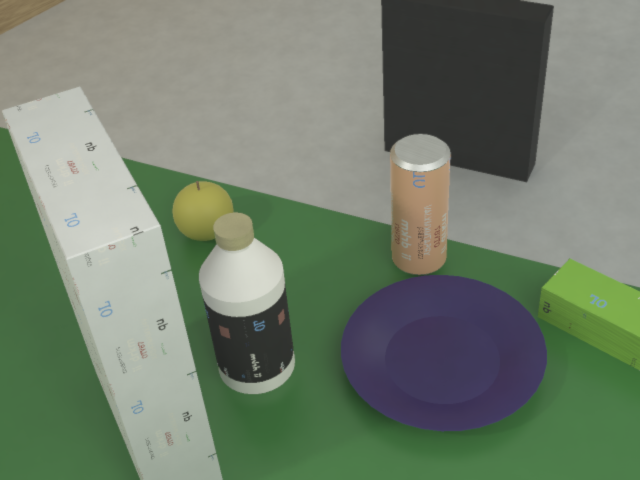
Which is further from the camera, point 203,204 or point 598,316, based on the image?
point 203,204

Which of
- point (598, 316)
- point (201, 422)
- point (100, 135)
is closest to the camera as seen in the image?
point (100, 135)

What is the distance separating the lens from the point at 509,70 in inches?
87.90

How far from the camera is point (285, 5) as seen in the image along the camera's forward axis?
127.77 inches

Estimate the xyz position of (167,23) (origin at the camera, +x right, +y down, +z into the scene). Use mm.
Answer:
(-536, -760, 3205)

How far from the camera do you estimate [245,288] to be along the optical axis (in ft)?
2.322

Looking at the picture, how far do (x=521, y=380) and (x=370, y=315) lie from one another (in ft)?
0.480

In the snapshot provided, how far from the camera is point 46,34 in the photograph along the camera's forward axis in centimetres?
320.3

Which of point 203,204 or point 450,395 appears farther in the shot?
point 203,204

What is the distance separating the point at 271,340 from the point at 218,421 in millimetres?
85

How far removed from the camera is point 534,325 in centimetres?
79.8

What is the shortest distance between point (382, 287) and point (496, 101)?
5.049ft

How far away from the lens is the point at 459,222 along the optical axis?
233.6 cm

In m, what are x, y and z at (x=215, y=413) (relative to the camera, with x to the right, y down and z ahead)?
(-0.089, 0.147, 0.773)

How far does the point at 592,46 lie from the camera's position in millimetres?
2912

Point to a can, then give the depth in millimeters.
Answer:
[419, 203], 813 millimeters

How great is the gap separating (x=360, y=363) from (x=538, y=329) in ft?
0.518

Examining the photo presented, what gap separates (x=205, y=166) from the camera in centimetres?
258.0

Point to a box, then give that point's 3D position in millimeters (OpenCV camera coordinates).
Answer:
(116, 284), at (-120, 26, 540)
